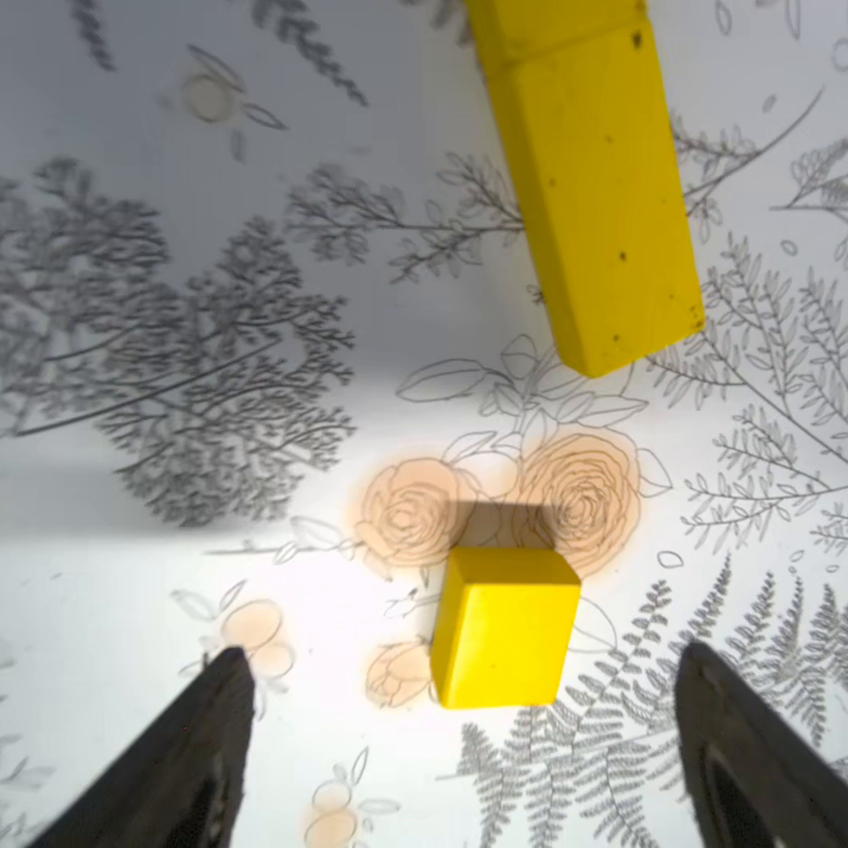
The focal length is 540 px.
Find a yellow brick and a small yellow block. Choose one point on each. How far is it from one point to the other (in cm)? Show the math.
Yellow brick: at (580, 109), depth ≈ 10.1 cm
Small yellow block: at (510, 591), depth ≈ 12.2 cm
Gap in the image plane ≈ 9.3 cm
Depth gap = 12.2 - 10.1 = 2.1 cm
Straight-line distance = √(gap in the image plane² + depth gap²) = √(9.3² + 2.1²) = 9.5 cm
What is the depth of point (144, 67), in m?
0.094
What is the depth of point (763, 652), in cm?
17.0
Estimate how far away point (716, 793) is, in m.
0.071
